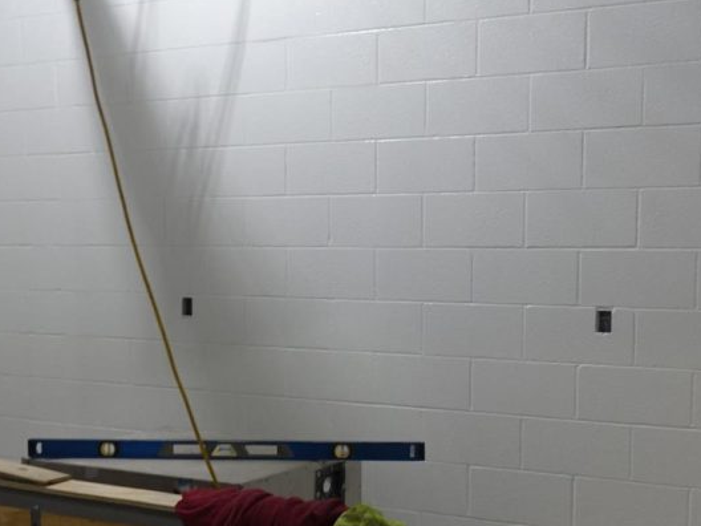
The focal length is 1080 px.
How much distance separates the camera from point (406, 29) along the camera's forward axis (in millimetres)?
3961

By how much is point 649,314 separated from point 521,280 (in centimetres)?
46

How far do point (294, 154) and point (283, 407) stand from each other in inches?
38.3

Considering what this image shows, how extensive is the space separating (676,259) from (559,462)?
0.81 m

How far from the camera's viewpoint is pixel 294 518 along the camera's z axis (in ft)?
7.03

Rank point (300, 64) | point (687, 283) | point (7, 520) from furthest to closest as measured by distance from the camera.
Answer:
point (300, 64) > point (687, 283) > point (7, 520)

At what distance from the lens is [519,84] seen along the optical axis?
3765 mm

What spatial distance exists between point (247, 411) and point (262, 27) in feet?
4.88

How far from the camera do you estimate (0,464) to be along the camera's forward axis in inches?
107

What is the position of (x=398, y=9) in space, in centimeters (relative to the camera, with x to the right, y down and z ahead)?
(18, -90, 397)

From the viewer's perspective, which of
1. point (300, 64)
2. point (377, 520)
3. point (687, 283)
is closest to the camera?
point (377, 520)

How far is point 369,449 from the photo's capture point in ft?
10.6

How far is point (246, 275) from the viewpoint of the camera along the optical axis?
4.30m

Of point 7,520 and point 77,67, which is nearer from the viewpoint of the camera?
point 7,520

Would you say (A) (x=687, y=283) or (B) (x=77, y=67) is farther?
(B) (x=77, y=67)

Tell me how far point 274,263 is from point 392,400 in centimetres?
72

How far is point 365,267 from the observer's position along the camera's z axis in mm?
4048

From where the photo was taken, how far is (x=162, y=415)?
4483mm

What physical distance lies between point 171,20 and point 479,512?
2283mm

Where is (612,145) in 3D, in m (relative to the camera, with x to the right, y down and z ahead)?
(0.87, -0.39, 3.62)

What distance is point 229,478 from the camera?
2978mm

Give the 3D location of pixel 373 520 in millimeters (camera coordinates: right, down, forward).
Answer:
(46, 512, 2116)

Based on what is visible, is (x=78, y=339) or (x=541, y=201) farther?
(x=78, y=339)
